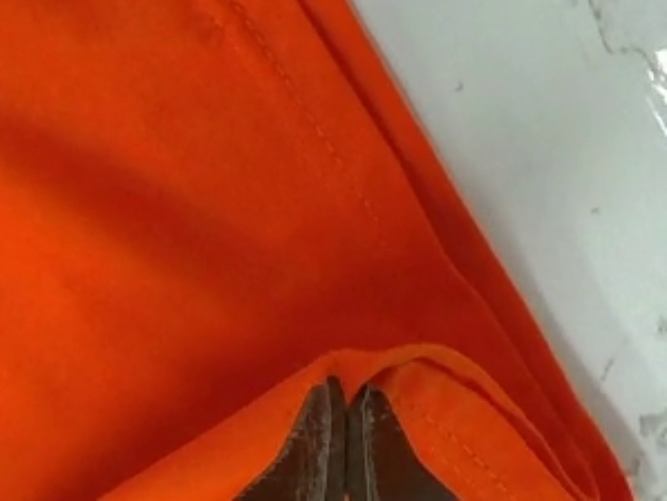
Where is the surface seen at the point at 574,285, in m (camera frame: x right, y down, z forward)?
(0.053, 0.008, 0.190)

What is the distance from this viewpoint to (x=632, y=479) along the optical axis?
199mm

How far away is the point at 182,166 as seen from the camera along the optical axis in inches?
7.95

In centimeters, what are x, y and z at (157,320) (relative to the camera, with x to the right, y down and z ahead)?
(-4.3, 1.7, 21.5)

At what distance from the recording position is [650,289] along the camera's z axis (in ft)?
0.609

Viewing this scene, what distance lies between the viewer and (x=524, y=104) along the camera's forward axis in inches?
7.14

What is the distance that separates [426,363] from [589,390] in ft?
0.132

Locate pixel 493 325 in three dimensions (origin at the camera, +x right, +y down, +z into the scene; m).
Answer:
(0.035, 0.017, 0.191)

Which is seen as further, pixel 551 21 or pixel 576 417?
pixel 576 417

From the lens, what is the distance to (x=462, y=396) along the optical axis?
0.187 metres

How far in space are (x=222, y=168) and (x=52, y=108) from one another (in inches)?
1.68

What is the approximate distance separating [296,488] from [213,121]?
11.5 cm

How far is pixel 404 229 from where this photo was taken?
19.2 centimetres

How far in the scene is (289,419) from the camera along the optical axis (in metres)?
0.202

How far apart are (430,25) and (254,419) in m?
0.100

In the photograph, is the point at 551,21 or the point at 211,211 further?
the point at 211,211

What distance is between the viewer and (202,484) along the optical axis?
0.710 ft

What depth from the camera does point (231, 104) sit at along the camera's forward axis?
194 mm

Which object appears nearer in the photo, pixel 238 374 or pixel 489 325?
pixel 489 325

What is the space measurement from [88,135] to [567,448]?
0.131m

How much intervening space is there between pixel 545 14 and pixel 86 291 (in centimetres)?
12.6
